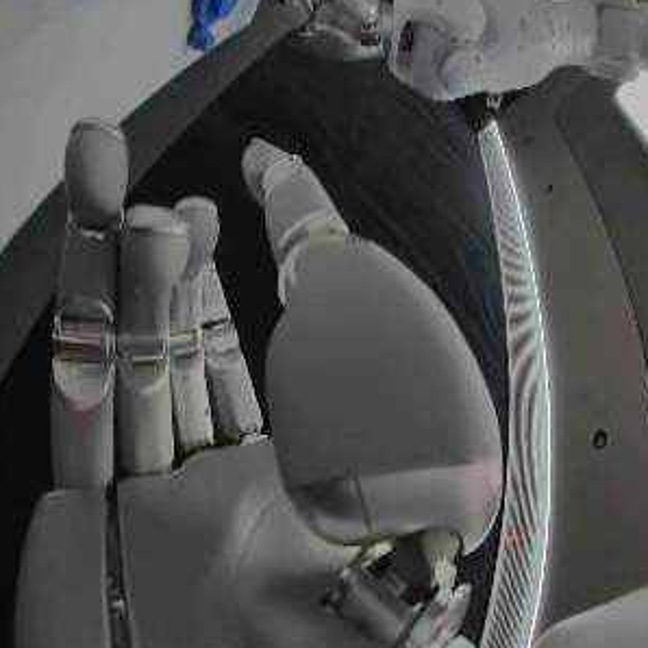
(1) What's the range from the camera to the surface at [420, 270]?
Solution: The camera is 1041 millimeters from the surface at [420, 270].
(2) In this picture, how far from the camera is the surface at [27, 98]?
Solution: 69 millimeters, roughly.
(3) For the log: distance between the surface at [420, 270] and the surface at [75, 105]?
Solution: Estimated: 1059 millimeters.
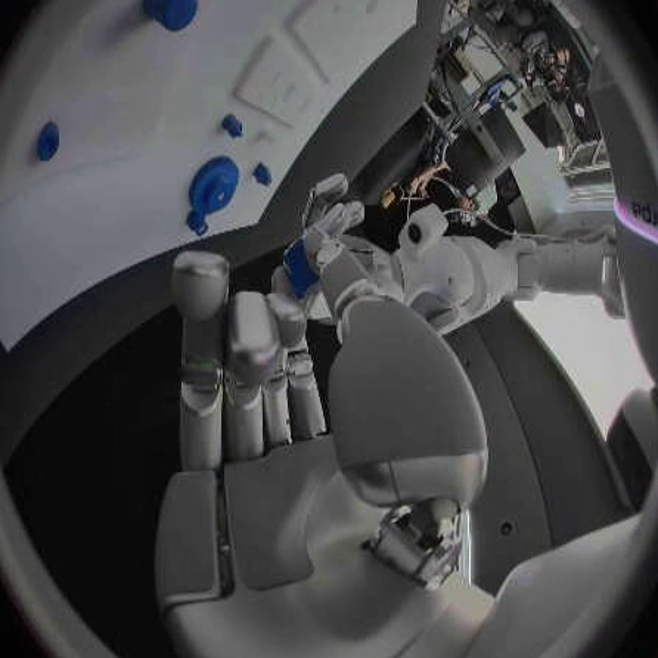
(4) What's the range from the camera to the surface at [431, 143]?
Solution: The camera is 1099 millimeters from the surface at [431, 143].
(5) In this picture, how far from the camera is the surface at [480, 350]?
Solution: 1877 millimeters, roughly.
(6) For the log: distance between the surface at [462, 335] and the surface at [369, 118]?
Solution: Estimated: 2501 millimeters.
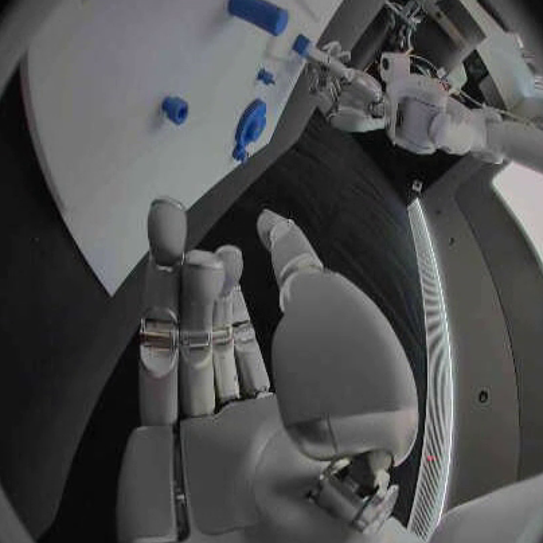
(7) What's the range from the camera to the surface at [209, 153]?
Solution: The camera is 194 millimeters from the surface at [209, 153].
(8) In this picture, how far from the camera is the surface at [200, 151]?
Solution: 175 millimeters, roughly.
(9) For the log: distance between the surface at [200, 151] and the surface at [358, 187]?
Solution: Estimated: 1725 millimeters.
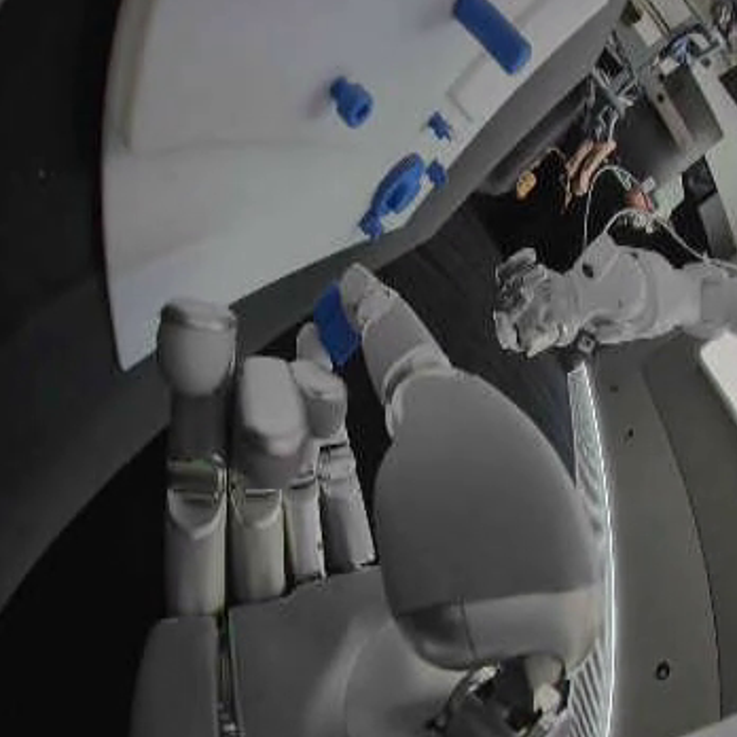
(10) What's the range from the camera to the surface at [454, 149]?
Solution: The camera is 300 millimeters from the surface at [454, 149].
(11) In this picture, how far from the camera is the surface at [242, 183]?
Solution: 113 millimeters, roughly.
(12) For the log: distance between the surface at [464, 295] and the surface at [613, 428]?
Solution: Estimated: 1569 millimeters.
